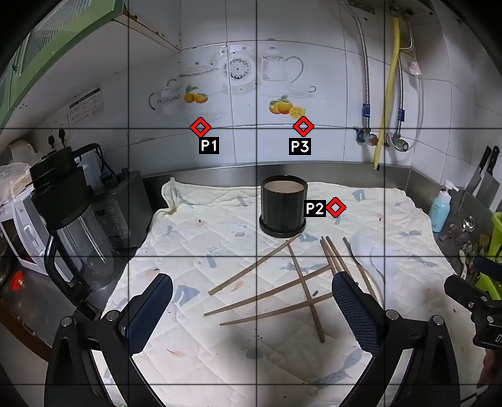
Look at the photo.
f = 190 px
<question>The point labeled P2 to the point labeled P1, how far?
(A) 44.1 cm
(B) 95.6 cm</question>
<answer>A</answer>
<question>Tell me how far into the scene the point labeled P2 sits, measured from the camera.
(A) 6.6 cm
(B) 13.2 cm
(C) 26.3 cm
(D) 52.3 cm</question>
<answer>D</answer>
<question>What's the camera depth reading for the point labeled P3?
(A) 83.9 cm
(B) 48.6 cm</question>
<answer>B</answer>
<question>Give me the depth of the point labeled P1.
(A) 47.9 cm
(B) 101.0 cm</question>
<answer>A</answer>
